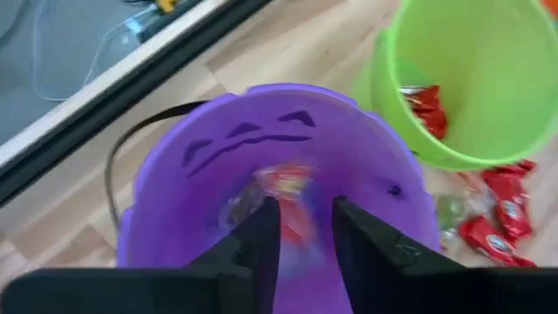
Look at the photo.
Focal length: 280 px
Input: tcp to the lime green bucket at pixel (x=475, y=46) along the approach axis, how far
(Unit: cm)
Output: 18.1 cm
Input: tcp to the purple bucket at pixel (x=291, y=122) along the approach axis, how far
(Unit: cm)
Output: 10.7 cm
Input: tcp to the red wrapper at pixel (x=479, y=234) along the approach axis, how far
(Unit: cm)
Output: 16.3 cm
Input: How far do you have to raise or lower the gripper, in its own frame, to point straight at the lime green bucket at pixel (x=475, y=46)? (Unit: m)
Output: up: 0.066 m
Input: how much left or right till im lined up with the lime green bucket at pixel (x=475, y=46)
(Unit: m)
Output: right: 0.168 m
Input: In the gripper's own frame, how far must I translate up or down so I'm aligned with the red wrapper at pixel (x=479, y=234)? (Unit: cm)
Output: down: 12.5 cm
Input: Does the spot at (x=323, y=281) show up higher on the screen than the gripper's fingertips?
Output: no
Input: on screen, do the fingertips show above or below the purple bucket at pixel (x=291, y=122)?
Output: below
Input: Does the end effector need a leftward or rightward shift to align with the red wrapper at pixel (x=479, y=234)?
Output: right
